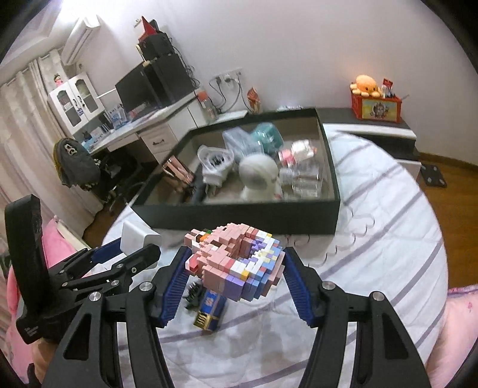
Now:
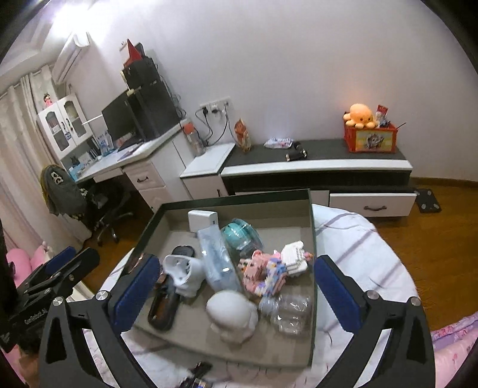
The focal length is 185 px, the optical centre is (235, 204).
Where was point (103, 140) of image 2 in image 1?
[116, 113]
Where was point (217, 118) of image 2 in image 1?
[230, 87]
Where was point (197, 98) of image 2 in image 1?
[210, 68]
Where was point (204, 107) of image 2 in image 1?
[217, 77]
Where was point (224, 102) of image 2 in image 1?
[237, 72]
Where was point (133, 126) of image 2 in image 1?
[148, 96]
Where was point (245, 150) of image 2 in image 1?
[257, 116]
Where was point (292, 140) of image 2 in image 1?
[302, 107]
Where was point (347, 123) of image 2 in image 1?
[353, 92]
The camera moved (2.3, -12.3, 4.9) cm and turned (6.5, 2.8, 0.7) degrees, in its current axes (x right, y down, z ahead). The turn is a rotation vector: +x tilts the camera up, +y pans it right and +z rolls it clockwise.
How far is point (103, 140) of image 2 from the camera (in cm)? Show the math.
Same point in image 1: (116, 113)
Lens distortion: too large to triangulate
Depth ~ 165.7 cm
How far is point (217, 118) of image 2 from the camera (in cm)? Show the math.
Same point in image 1: (230, 87)
Lens distortion: too large to triangulate
Depth ~ 123.1 cm
